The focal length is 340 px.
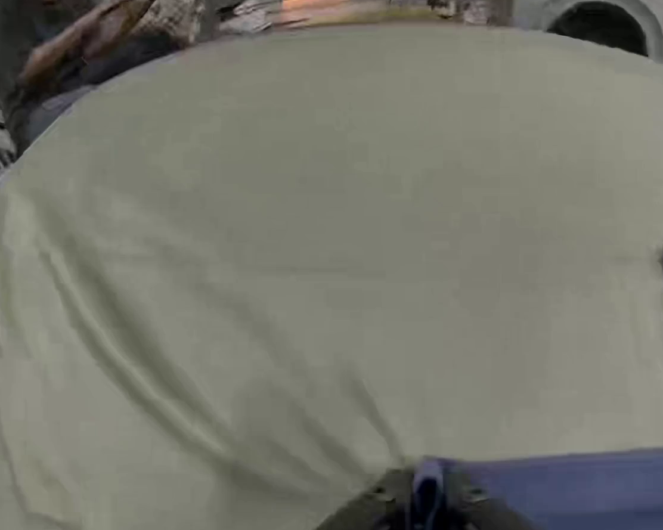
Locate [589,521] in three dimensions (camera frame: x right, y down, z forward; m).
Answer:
(0.082, 0.085, 0.066)

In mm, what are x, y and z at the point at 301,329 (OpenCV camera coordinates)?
(-12, 25, 135)

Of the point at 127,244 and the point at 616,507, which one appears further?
the point at 127,244

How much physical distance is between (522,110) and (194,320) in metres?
0.271

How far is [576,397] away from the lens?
9.3cm

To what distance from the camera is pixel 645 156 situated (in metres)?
0.180

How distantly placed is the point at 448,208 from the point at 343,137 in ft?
0.325

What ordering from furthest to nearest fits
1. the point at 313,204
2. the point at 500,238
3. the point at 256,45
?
the point at 256,45, the point at 313,204, the point at 500,238

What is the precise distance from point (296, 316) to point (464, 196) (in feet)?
0.347

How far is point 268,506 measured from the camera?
0.095 m

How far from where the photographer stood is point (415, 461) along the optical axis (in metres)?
0.094

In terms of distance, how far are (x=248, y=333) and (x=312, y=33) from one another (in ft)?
1.837

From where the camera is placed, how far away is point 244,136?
254 mm

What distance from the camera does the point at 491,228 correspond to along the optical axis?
15.1cm

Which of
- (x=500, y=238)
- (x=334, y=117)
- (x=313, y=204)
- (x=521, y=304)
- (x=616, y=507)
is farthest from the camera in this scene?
(x=334, y=117)

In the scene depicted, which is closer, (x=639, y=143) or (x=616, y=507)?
(x=616, y=507)

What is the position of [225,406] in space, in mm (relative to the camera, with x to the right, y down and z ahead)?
(-43, 51, 120)

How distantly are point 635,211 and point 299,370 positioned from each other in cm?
20.6

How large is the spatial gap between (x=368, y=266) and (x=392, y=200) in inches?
1.78

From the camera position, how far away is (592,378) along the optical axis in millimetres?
96

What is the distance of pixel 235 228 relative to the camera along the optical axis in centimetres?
18.2

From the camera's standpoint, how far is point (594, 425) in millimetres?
85

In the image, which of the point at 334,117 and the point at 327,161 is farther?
the point at 334,117
